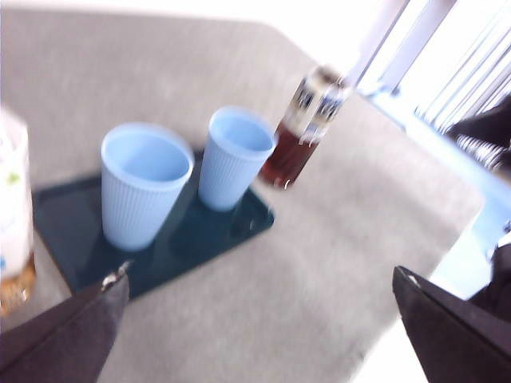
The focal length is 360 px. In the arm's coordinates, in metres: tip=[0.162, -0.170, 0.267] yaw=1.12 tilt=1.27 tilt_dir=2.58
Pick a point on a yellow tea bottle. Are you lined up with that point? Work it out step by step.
Yellow tea bottle: pixel (14, 216)
Going straight down, the gripper lands: below the picture
Offset right in the picture ≈ -0.143 m
Offset up in the picture ≈ 0.115 m
Picture right, in the arm's axes = (cos(yaw), sin(yaw)) = (cos(1.12), sin(1.12)) = (0.436, 0.900)
Picture up, in the arm's axes = (-sin(yaw), cos(yaw)) = (-0.900, 0.436)
Move = offset right × picture right + offset up × picture up = -0.143 × (0.436, 0.900) + 0.115 × (-0.900, 0.436) = (-0.166, -0.079) m
Target = tip + move = (0.162, -0.170) + (-0.166, -0.079) = (-0.004, -0.249) m
Length of the move = √((-0.166)² + (-0.079)²) = 0.184 m
Lined up (within 0.02 m)? 0.184 ≥ 0.02, so no
